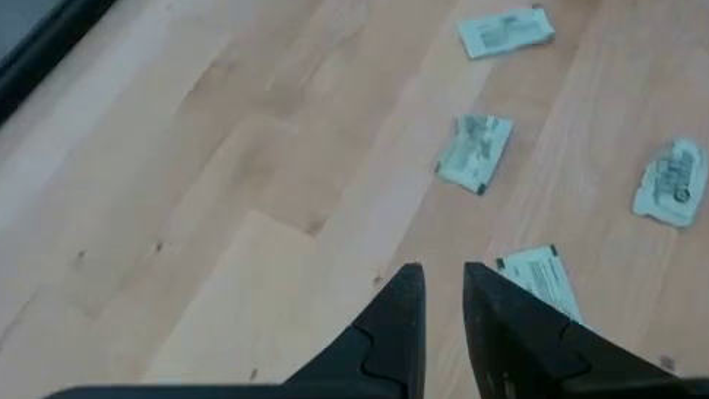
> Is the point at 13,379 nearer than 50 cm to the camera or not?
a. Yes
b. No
a
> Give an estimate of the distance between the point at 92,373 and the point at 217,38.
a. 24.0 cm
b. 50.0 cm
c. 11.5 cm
a
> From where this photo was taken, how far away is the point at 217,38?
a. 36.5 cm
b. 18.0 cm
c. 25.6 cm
a
